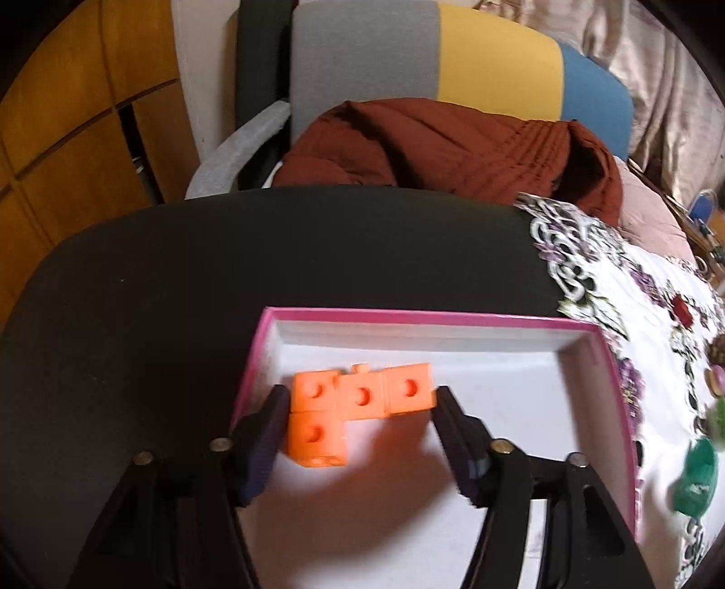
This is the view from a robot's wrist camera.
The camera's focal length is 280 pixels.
(1) Work out whether pixel (248, 207) or pixel (582, 362) is the more distant one.
Solution: pixel (248, 207)
(2) I want the depth gap: how far behind pixel (235, 166) is pixel (439, 117) in cm? Just the number.
Solution: 7
(3) Quick one: depth of pixel (311, 283) in cm? Just the number.
Solution: 18
(4) please estimate depth for pixel (226, 224)
(in cm) Just the number.
Solution: 22
(5) What's the z-distance of pixel (396, 406) from the camera in cm? Just the number.
Solution: 11
